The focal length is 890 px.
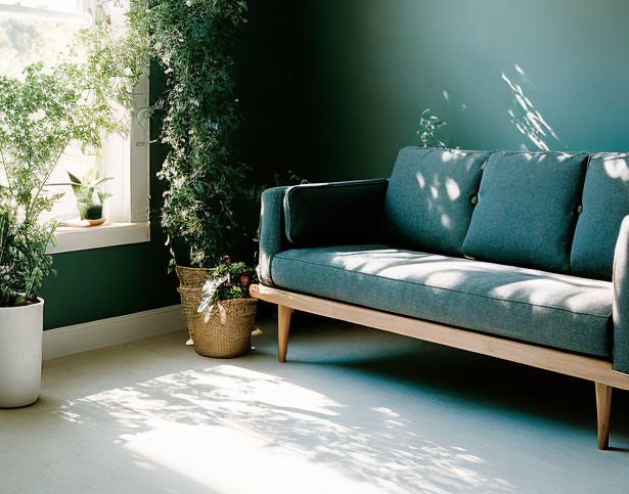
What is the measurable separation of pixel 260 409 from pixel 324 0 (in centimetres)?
255

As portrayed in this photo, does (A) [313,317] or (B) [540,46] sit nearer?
(B) [540,46]

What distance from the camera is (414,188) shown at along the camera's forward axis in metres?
4.14

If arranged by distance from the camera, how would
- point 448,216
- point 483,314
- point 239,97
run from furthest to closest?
point 239,97, point 448,216, point 483,314

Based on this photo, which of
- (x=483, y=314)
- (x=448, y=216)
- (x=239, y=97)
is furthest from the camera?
(x=239, y=97)

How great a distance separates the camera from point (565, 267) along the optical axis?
3530 mm

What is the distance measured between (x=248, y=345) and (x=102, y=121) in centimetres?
124

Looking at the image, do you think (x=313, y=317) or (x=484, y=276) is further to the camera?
(x=313, y=317)

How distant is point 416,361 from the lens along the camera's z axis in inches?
159

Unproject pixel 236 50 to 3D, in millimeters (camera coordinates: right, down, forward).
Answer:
(-414, -1044, 4743)

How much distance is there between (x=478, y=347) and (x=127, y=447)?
1284 millimetres

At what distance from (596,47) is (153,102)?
6.85 feet

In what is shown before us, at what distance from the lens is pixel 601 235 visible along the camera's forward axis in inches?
134

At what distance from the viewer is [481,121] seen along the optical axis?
4297 millimetres

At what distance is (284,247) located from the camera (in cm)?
397

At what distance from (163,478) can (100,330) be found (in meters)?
1.67

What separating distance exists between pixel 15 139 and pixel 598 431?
2.31m

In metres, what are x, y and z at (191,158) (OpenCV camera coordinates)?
(-0.56, -0.40, 4.04)

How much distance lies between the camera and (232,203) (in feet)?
15.8

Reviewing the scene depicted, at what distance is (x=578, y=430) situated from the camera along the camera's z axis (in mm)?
3158

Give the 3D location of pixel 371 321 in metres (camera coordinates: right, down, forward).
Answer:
(0.23, 0.30, 3.57)

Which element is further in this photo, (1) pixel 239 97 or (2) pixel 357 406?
(1) pixel 239 97

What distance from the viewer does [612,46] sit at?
12.6 ft
